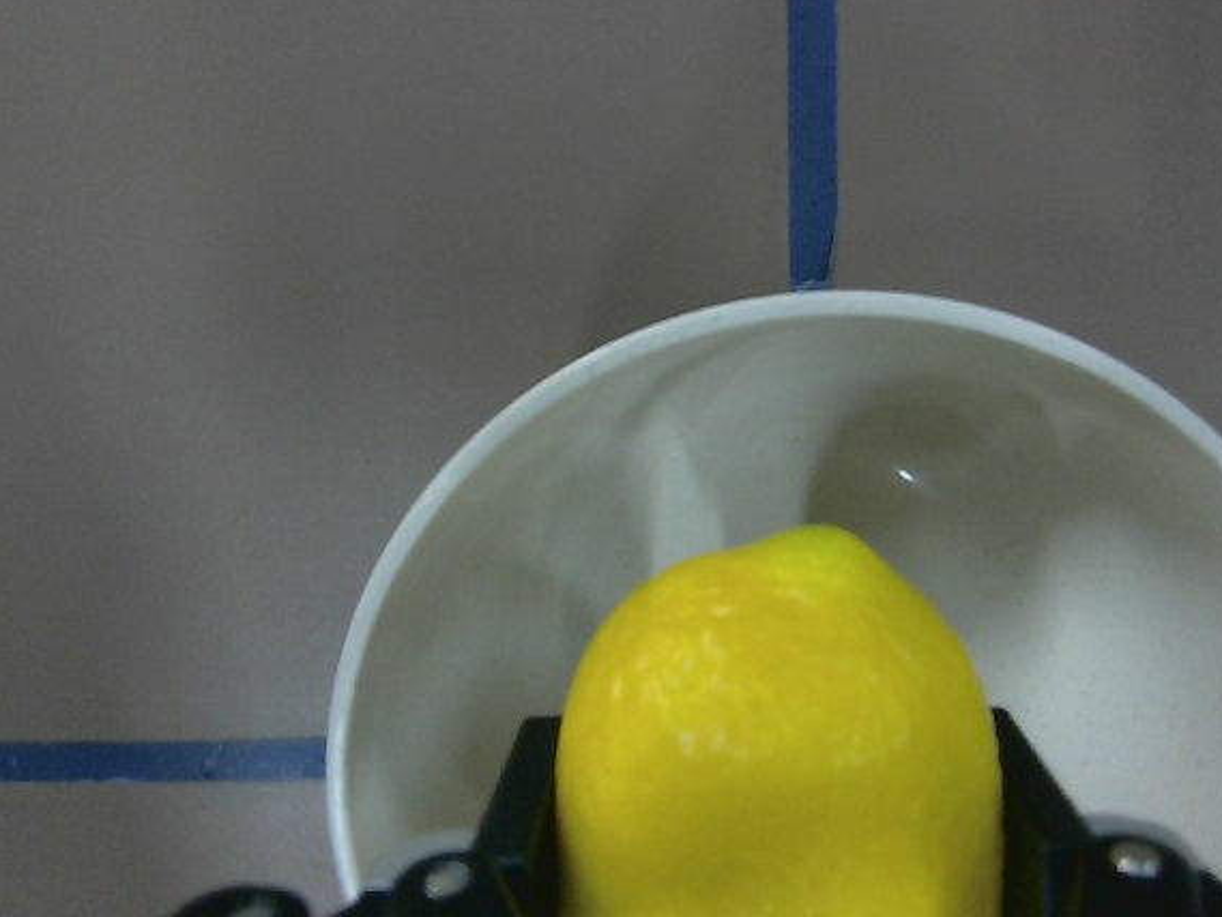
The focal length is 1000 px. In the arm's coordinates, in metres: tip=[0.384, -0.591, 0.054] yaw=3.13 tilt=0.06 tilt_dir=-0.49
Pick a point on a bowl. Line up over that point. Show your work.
Bowl: at (656, 443)
Going straight down, the gripper lands at: (760, 761)
Error right in the picture ≈ -0.021 m
Error up in the picture ≈ 0.046 m
Picture right, in the arm's axes = (cos(yaw), sin(yaw)) = (cos(3.13), sin(3.13)) = (-1.000, 0.012)
Picture up, in the arm's axes = (-sin(yaw), cos(yaw)) = (-0.012, -1.000)
Move = error right · picture right + error up · picture up = -0.021 · (-1.000, 0.012) + 0.046 · (-0.012, -1.000) = (0.020, -0.046) m
New position = tip + move = (0.384, -0.591) + (0.020, -0.046) = (0.404, -0.637) m
Length of the move = √(0.020² + (-0.046)²) = 0.050 m
Lined up already (within 0.02 m)? 0.050 ≥ 0.02, so no
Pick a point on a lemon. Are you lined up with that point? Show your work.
Lemon: at (780, 746)
Going straight down, the gripper lands at: (760, 761)
Error right in the picture ≈ 0.002 m
Error up in the picture ≈ 0.013 m
Picture right, in the arm's axes = (cos(yaw), sin(yaw)) = (cos(3.13), sin(3.13)) = (-1.000, 0.012)
Picture up, in the arm's axes = (-sin(yaw), cos(yaw)) = (-0.012, -1.000)
Move = error right · picture right + error up · picture up = 0.002 · (-1.000, 0.012) + 0.013 · (-0.012, -1.000) = (-0.002, -0.013) m
New position = tip + move = (0.384, -0.591) + (-0.002, -0.013) = (0.382, -0.604) m
Length of the move = √((-0.002)² + (-0.013)²) = 0.013 m
Lined up (within 0.02 m)? 0.013 < 0.02, so yes
